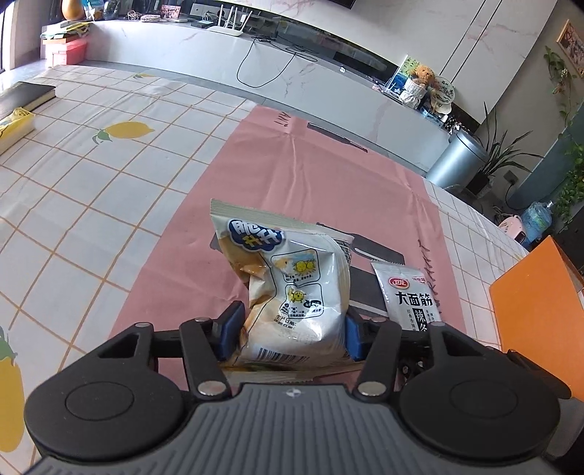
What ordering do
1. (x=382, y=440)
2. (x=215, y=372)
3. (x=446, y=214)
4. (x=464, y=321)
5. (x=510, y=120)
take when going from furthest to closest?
(x=510, y=120)
(x=446, y=214)
(x=464, y=321)
(x=215, y=372)
(x=382, y=440)

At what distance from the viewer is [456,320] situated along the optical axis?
0.23 metres

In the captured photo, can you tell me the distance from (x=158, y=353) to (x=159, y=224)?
121mm

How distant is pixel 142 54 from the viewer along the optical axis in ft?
3.80

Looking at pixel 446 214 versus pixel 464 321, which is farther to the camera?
pixel 446 214

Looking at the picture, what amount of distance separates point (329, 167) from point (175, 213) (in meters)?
0.19

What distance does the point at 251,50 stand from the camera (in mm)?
1172

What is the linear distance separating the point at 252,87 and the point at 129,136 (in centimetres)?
135.1

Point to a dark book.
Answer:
(25,97)

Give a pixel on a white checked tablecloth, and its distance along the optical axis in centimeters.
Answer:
(91, 175), 18.2 centimeters

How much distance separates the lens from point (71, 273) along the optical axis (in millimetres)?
132

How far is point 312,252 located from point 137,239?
0.406 feet

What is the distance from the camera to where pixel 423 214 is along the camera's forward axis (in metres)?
0.33

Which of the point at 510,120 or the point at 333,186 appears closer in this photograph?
the point at 333,186

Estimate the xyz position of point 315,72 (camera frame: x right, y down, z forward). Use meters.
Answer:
(0.125, -0.915, 1.247)

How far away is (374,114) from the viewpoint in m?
1.38

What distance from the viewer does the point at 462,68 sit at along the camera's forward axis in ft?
3.98

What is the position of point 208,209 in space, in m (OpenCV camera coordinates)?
(-0.067, -0.028, 0.208)

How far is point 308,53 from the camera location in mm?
1312
